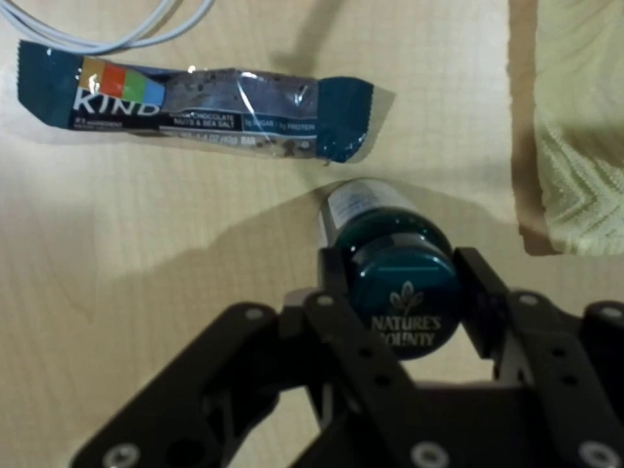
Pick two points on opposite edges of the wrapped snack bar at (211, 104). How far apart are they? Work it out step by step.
Real span ≈ 15.5 cm
Edge pixels: (16, 82), (371, 123)
Apparent span = √((371 - 16)² + (123 - 82)²) = 357 px
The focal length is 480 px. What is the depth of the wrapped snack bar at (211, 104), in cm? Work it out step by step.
Depth = focal length · real span / apparent span = 480 · 15.5 / 357 = 20.8 cm
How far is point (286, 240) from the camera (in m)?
0.26
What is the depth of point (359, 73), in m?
0.25
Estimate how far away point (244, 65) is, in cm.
24.3
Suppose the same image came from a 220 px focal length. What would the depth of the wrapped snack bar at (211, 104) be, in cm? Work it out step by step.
Depth = focal length · real span / apparent span = 220 · 15.5 / 357 = 9.6 cm
